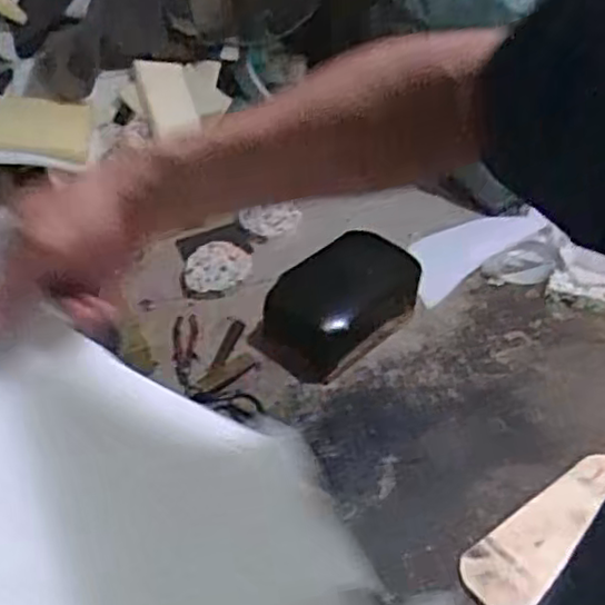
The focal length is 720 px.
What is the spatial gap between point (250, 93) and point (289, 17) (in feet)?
0.789

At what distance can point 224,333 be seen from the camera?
170.0 centimetres

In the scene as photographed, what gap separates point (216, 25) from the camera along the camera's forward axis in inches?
83.83

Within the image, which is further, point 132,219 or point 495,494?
point 495,494

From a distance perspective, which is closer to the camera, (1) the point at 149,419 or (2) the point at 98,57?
(1) the point at 149,419

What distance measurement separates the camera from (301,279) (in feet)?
5.474

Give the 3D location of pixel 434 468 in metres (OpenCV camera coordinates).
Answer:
(0.259, 0.330, 1.423)

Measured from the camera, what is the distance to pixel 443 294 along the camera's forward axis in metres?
1.784

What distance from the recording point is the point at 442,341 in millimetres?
1687

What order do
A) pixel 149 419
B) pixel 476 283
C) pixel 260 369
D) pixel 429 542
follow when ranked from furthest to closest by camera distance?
1. pixel 476 283
2. pixel 260 369
3. pixel 429 542
4. pixel 149 419

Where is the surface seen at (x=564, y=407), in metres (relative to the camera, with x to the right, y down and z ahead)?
(0.546, 0.226, 1.555)

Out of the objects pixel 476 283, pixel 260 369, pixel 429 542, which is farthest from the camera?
pixel 476 283

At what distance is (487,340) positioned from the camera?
1.706m

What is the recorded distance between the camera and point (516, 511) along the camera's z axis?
1.344 m

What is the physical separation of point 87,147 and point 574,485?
135.2cm

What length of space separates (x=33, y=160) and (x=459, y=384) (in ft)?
3.752

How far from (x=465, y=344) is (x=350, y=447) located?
427 millimetres

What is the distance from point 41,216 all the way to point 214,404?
1132 millimetres

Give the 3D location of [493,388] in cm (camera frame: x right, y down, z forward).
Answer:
(40.9, 19.1, 159.3)

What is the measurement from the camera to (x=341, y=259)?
1694mm

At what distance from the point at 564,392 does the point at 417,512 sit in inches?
18.37

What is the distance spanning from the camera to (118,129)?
191.2cm

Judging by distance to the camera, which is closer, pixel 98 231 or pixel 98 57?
pixel 98 231
